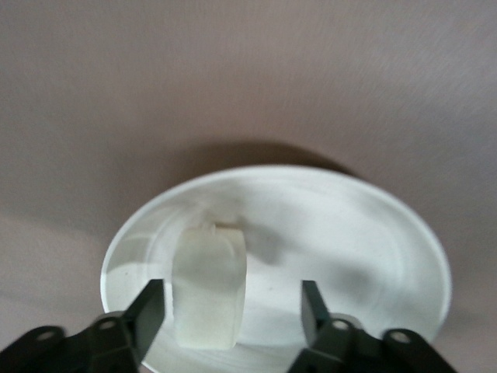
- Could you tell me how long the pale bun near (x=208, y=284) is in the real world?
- 6.7 centimetres
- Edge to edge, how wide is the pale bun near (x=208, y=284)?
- 3.6 centimetres
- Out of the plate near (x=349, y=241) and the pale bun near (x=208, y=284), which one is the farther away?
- the plate
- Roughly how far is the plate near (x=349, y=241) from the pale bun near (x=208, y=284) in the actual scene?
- 8.3 centimetres
